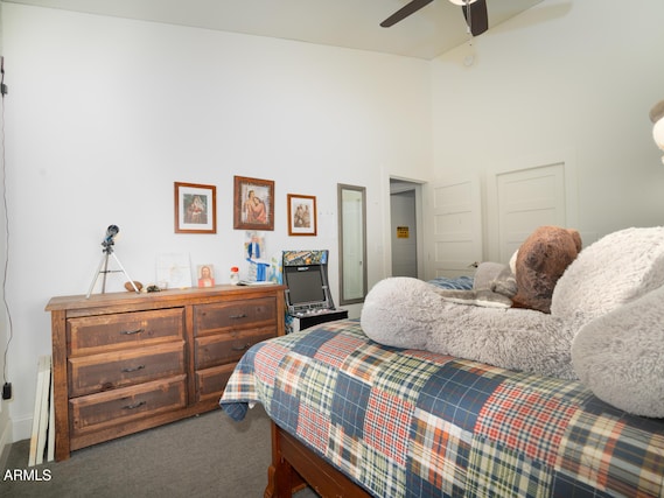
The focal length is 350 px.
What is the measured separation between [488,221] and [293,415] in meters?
3.59

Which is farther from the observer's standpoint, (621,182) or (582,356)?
(621,182)

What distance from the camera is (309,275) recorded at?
3251 millimetres

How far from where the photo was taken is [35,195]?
7.46ft

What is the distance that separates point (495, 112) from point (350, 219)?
206 centimetres

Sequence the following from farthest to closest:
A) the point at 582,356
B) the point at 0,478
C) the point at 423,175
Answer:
the point at 423,175, the point at 0,478, the point at 582,356

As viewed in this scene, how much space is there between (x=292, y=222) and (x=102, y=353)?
1825mm

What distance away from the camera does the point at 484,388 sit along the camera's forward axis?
754mm

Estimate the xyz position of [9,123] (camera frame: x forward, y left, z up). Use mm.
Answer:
(2224, 2011, 788)

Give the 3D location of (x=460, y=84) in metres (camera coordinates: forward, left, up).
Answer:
(4.19, -1.57, 2.01)

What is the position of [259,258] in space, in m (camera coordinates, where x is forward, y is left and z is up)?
(3.08, 0.63, -0.08)

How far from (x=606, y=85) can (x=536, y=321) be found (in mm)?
3466

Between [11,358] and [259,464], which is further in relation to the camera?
[11,358]

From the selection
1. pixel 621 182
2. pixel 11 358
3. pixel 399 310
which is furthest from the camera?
pixel 621 182

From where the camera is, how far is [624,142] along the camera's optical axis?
2985 mm

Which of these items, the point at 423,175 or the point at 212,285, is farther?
the point at 423,175

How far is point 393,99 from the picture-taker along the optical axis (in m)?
4.12

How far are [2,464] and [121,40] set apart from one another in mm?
2760

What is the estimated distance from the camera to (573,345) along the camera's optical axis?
2.14ft

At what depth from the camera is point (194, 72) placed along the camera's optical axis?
2.85 meters

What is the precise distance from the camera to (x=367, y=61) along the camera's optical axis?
12.8 ft

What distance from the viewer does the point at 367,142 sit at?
3.89 m

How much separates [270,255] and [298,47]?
208 cm
